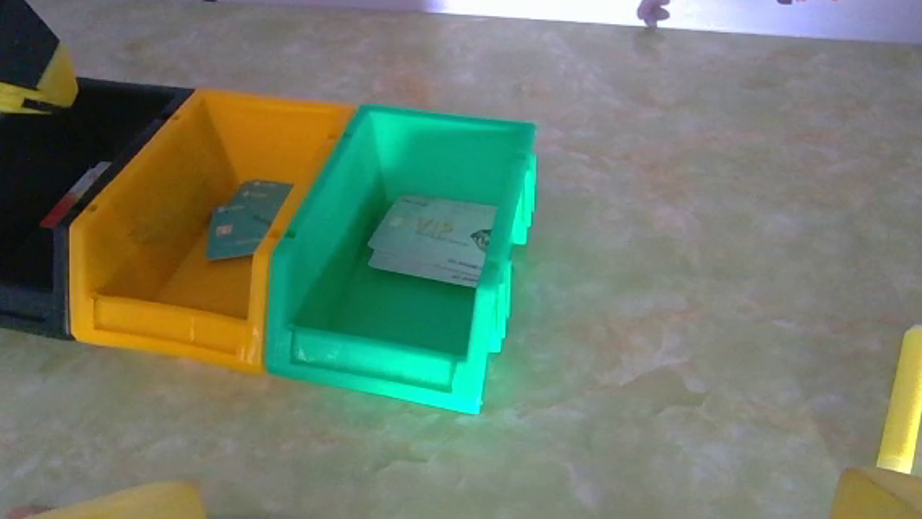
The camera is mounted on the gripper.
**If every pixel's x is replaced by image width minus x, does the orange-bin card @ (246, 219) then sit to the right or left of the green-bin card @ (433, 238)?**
right

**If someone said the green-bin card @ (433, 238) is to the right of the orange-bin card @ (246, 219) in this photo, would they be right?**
yes

